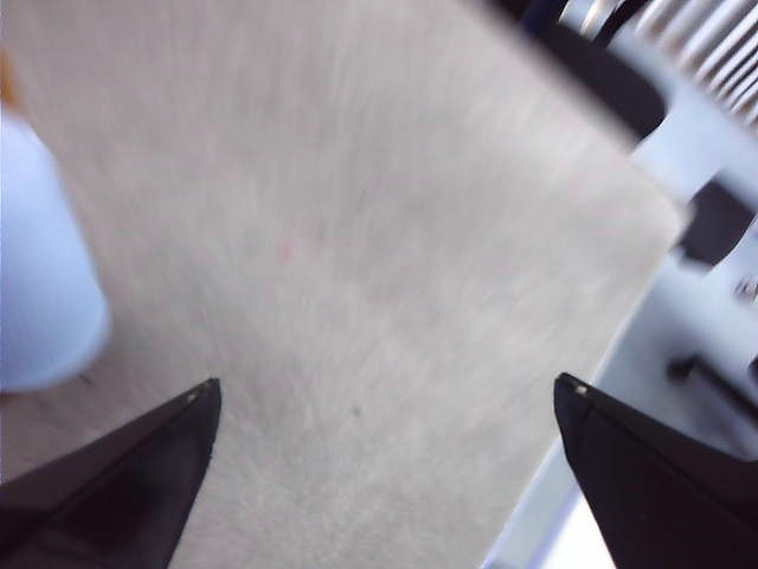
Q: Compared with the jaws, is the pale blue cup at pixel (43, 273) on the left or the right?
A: Left, no doubt.
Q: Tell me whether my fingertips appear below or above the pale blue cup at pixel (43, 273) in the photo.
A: In the photo, the fingertips are below the pale blue cup at pixel (43, 273).
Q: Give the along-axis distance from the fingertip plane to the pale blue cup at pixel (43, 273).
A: 10.8 cm more.
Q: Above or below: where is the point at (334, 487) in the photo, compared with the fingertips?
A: In the photo, the point at (334, 487) is below the fingertips.
